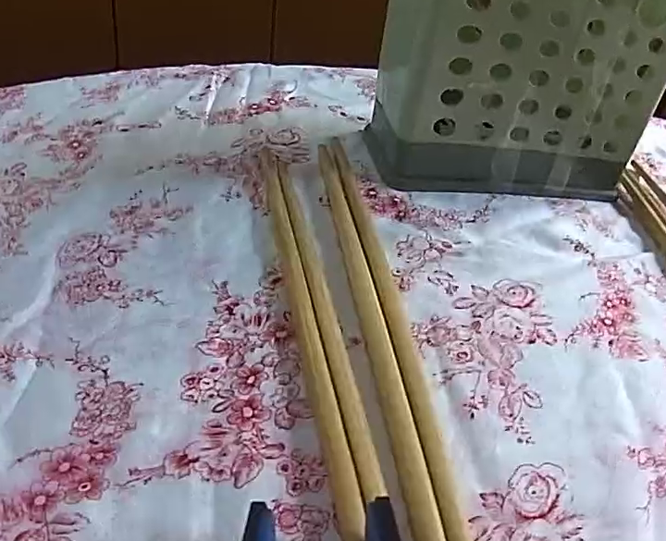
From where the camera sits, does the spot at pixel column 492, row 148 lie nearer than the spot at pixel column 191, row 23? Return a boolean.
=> True
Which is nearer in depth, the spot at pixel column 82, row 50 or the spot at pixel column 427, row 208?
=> The spot at pixel column 427, row 208
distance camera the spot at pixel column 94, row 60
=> 126 cm
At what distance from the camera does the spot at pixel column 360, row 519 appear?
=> 13 cm
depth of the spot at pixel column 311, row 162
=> 26 cm
